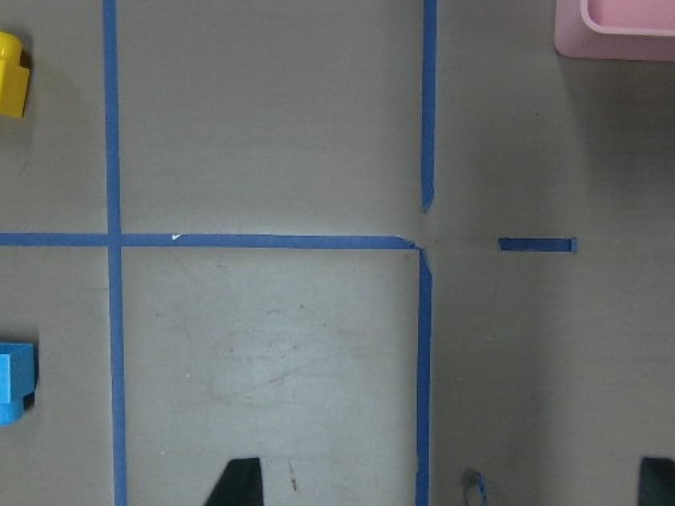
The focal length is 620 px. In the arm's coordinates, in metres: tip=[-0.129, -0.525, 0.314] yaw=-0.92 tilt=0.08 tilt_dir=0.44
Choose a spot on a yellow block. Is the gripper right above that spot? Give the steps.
Yellow block: at (1, 69)
Where the gripper would land: (419, 305)
Offset right in the image ≈ -0.293 m
Offset up in the image ≈ 0.178 m
Image right, in the arm's axes = (cos(yaw), sin(yaw)) = (cos(-0.92), sin(-0.92)) = (0.606, -0.796)
Image up, in the arm's axes = (-sin(yaw), cos(yaw)) = (0.796, 0.606)
Move = offset right * image right + offset up * image up = -0.293 * (0.606, -0.796) + 0.178 * (0.796, 0.606) = (-0.036, 0.341) m
Goal = tip + move = (-0.129, -0.525) + (-0.036, 0.341) = (-0.165, -0.184) m
Distance to move = sqrt((-0.036)^2 + 0.341^2) = 0.343 m
Lined up (within 0.02 m)? 0.343 >= 0.02, so no
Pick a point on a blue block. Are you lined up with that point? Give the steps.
Blue block: at (4, 382)
Where the gripper would land: (419, 305)
Offset right in the image ≈ -0.307 m
Offset up in the image ≈ -0.048 m
Image right, in the arm's axes = (cos(yaw), sin(yaw)) = (cos(-0.92), sin(-0.92)) = (0.606, -0.796)
Image up, in the arm's axes = (-sin(yaw), cos(yaw)) = (0.796, 0.606)
Move = offset right * image right + offset up * image up = -0.307 * (0.606, -0.796) + (-0.048) * (0.796, 0.606) = (-0.224, 0.215) m
Goal = tip + move = (-0.129, -0.525) + (-0.224, 0.215) = (-0.353, -0.310) m
Distance to move = sqrt((-0.224)^2 + 0.215^2) = 0.310 m
Lined up (within 0.02 m)? 0.310 >= 0.02, so no
